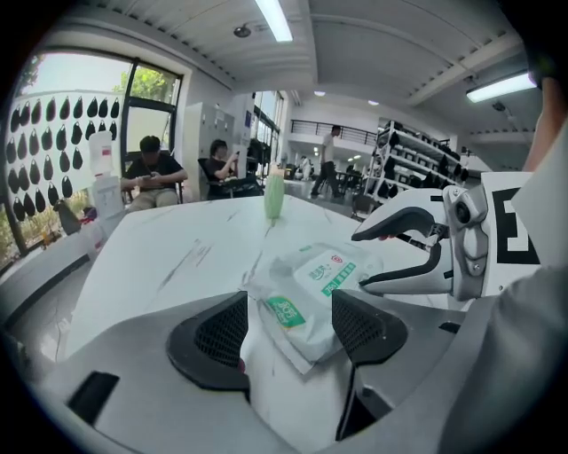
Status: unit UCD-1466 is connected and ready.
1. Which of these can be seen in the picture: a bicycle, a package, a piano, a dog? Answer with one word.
Package
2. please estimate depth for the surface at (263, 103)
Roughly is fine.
It's 3.8 m away.
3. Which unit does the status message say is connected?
Unit UCD-1466
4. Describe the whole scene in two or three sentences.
A white table with a marbled surface holds a white and green plastic package and an upright pale green object. Gripper jaws reach in from the bottom and the right. Behind the table, people are sitting and walking in a bright room with large windows and shelves.
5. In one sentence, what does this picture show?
It shows robot-style grippers around a white and green package on a white table, with people in the room behind.
